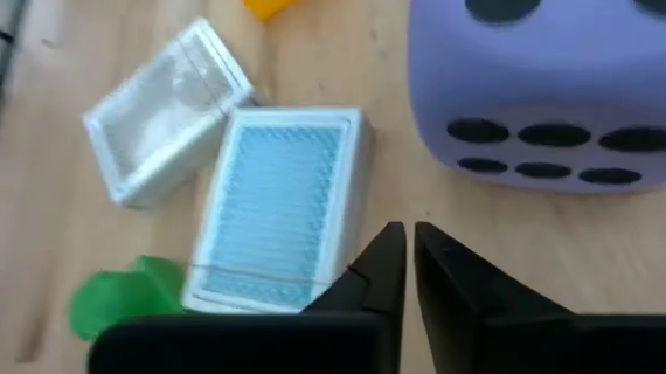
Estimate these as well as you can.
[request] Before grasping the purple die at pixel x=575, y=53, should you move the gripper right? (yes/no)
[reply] Yes
